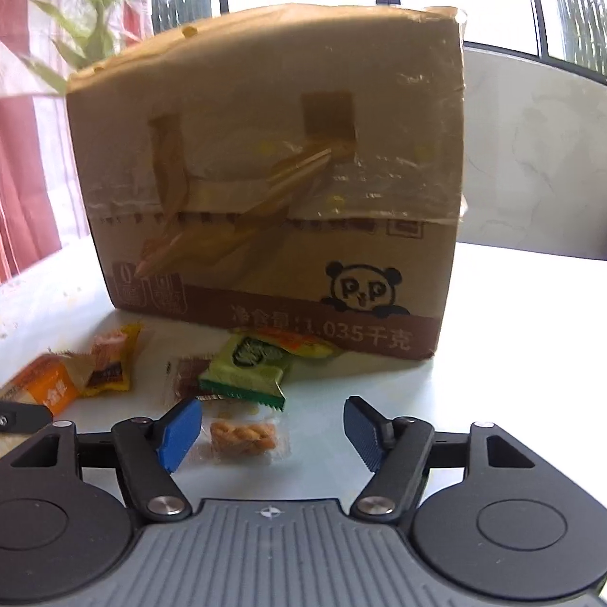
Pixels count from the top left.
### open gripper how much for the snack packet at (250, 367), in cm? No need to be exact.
My estimate is 4cm.

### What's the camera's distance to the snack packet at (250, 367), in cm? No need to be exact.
It's 20cm away.

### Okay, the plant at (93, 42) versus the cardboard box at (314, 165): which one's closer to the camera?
The cardboard box, by the look of it.

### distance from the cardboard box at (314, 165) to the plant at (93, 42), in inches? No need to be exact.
It's about 29in.

